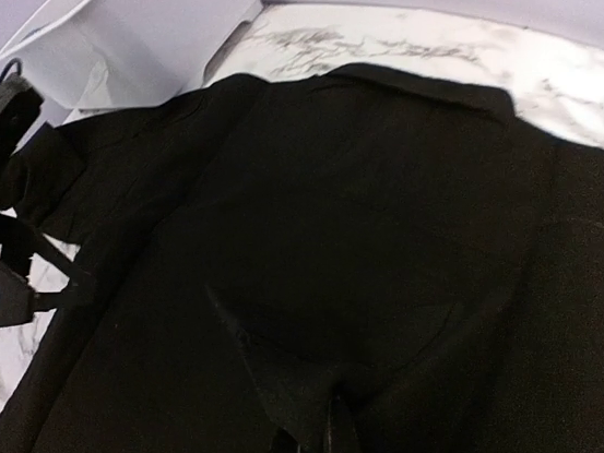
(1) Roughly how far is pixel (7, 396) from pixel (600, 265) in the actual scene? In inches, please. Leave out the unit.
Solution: 21
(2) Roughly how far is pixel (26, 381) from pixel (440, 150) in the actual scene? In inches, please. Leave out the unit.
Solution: 17
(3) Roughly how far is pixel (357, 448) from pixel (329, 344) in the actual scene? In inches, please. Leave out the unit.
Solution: 5
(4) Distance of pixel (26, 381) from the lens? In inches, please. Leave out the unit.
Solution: 11
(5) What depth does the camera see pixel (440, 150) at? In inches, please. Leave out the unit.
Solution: 10
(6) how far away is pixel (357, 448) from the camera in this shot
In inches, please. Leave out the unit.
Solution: 3
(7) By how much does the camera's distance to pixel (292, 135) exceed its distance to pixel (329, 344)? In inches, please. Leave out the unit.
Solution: 4
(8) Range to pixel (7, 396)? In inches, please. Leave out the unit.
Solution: 12
